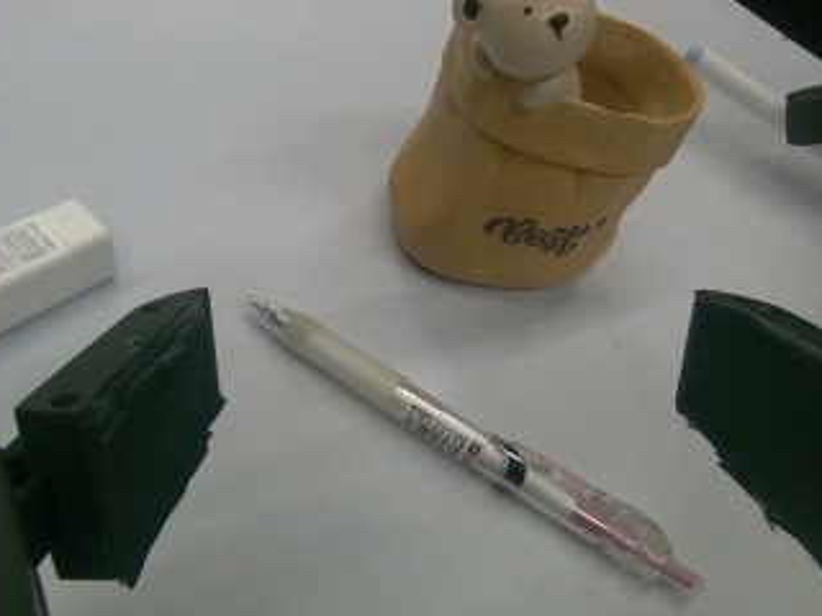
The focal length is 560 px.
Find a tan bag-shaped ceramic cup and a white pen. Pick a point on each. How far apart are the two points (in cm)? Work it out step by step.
Tan bag-shaped ceramic cup: at (517, 180), depth: about 16.4 cm
White pen: at (615, 527), depth: about 15.0 cm
Difference across the image: about 10.0 cm
Depth difference = 16.4 - 15.0 = 1.4 cm
Straight-line distance = sqrt(difference across the image^2 + depth difference^2) = sqrt(10.0^2 + 1.4^2) = 10.1 cm
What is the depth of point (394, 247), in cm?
20.9
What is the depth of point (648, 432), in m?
0.182
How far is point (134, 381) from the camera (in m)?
0.071
